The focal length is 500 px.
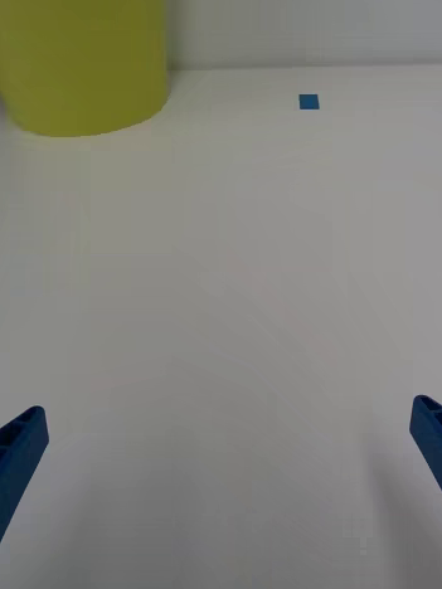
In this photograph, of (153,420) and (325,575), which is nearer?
(325,575)

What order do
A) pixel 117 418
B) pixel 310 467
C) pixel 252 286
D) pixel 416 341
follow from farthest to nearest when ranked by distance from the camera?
1. pixel 252 286
2. pixel 416 341
3. pixel 117 418
4. pixel 310 467

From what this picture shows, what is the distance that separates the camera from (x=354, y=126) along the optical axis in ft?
1.42

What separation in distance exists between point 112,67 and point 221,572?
385mm

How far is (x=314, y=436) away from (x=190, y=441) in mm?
52

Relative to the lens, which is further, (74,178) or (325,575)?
(74,178)

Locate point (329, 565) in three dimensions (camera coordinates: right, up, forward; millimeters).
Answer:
(37, -93, 171)

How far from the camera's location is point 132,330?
259mm

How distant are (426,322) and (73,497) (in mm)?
184

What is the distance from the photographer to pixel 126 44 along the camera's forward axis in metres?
0.41

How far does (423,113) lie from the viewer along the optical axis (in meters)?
0.45

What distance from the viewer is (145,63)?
0.43 m

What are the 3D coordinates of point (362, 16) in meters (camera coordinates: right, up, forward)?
(0.154, 0.304, 0.524)

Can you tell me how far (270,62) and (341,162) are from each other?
24.5cm

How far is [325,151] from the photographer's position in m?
0.40

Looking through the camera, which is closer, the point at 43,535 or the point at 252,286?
the point at 43,535

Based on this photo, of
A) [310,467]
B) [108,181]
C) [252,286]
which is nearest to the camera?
[310,467]

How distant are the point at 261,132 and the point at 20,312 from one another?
26.5 cm

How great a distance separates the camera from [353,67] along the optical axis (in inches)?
21.72

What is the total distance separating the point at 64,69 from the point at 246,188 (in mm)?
185

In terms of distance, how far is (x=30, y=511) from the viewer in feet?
0.63

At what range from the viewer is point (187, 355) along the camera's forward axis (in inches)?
9.64

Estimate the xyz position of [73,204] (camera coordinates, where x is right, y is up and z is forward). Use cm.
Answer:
(-10.6, 6.5, 35.6)
